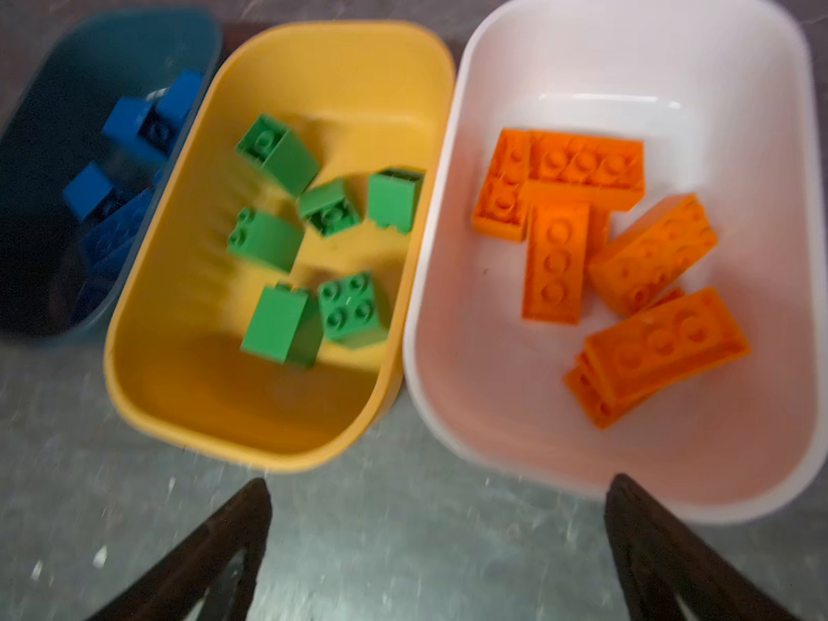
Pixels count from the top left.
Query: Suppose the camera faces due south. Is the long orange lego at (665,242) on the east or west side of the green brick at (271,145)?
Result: west
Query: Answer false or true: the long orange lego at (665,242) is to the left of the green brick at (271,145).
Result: false
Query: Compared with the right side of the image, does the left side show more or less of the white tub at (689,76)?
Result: less
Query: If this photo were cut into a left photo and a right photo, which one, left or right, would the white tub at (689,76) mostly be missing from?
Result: left
